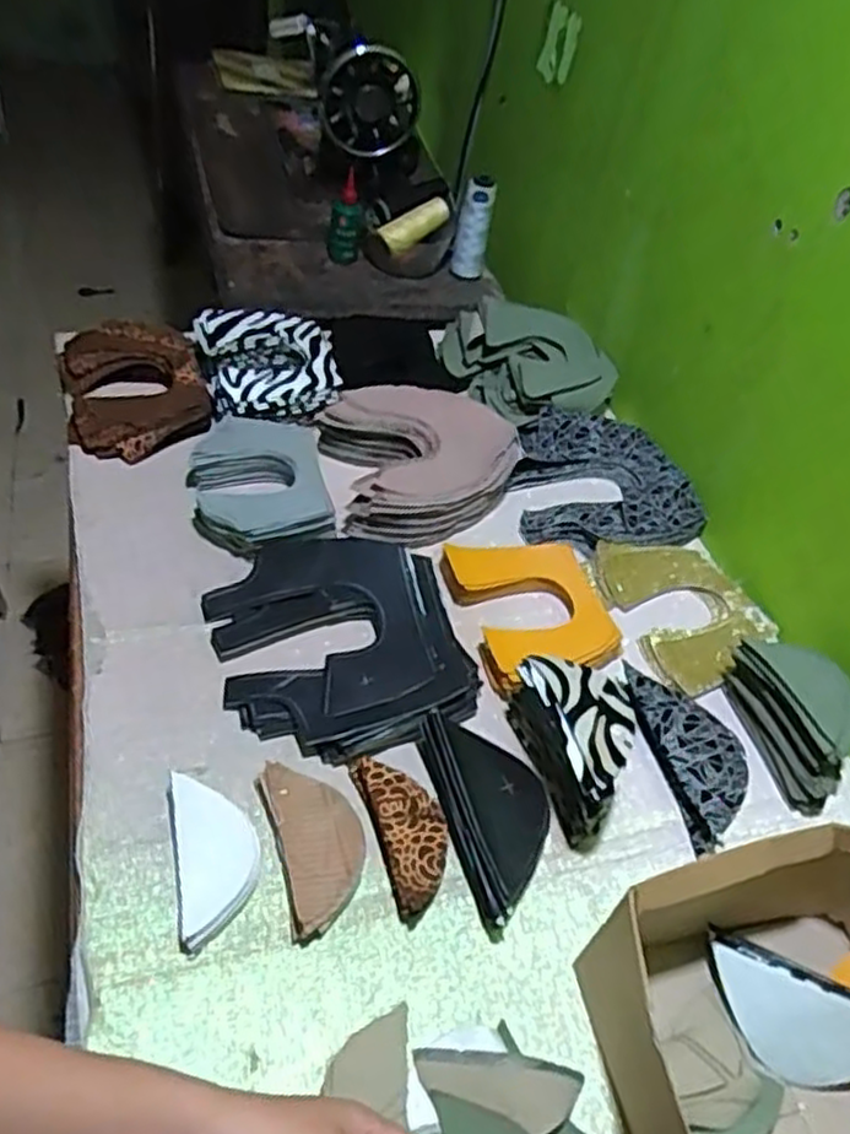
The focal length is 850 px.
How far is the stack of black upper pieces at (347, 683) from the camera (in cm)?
70.0
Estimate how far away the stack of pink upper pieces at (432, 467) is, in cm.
85.7
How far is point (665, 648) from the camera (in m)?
0.79
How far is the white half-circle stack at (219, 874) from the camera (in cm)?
56.4
